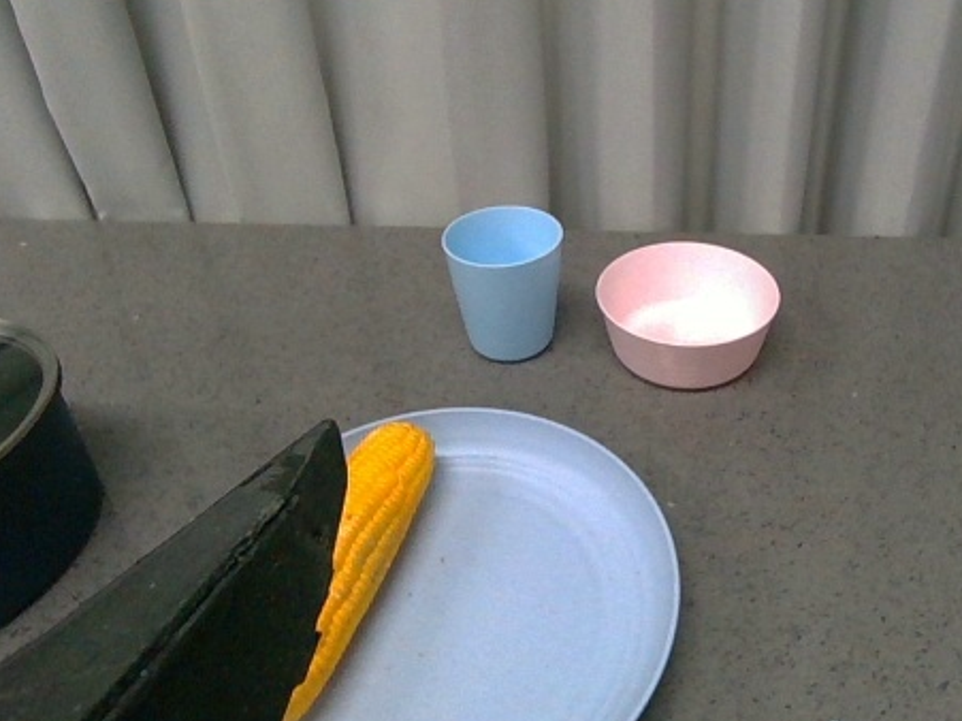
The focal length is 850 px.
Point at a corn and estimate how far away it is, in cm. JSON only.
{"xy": [363, 551], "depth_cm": 38.5}
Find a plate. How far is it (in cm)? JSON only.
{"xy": [544, 583], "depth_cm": 41.1}
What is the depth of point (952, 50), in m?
0.643
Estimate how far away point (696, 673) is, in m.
0.375
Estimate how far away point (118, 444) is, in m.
0.506
